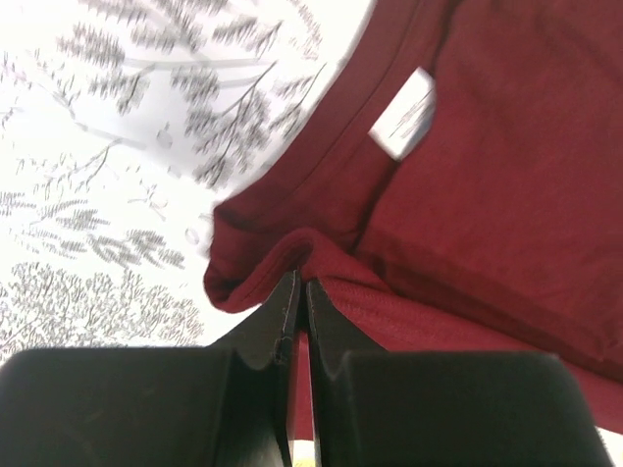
distance camera pixel 258,115
Use inches. Round it.
The distance between the lens and pixel 258,115 is 6 inches.

how far away is pixel 14,418 from the white neck label near 402,112
Use inches. Round it.
Pixel 14,418 lies at a distance from the white neck label near 402,112 of about 7 inches.

Which is the closer of the two, pixel 155,300 or pixel 340,20?
Between pixel 155,300 and pixel 340,20, the one that comes first in depth is pixel 340,20.

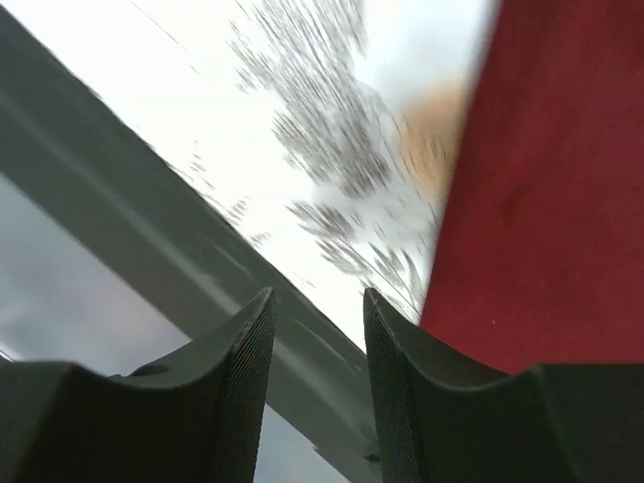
distance camera pixel 171,137
Use inches. Round it.
The distance between the lens and pixel 171,137 is 7 inches.

how far away is the shirt near 543,201 from pixel 259,361
Use inches. Round it.
The shirt near 543,201 lies at a distance from pixel 259,361 of about 4 inches.

Which is the closer of the two, the shirt near 543,201 or pixel 115,386?
Between the shirt near 543,201 and pixel 115,386, the one that comes first in depth is pixel 115,386.

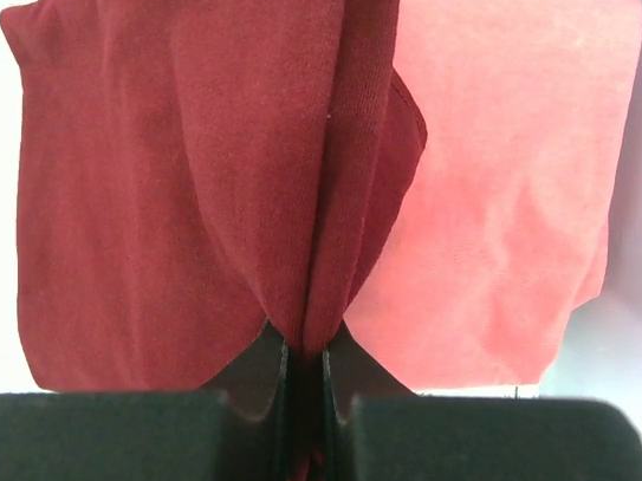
distance camera pixel 474,110
Use inches. Round it.
The distance between the lens and pixel 474,110 is 9 inches.

how far away is pixel 242,118 from the folded salmon-pink t-shirt near 501,188
Use inches. Round it.
Pixel 242,118 lies at a distance from the folded salmon-pink t-shirt near 501,188 of about 6 inches.

Which is the closer of the two, pixel 473,338 or pixel 242,118?
Between pixel 473,338 and pixel 242,118, the one that comes first in depth is pixel 242,118.

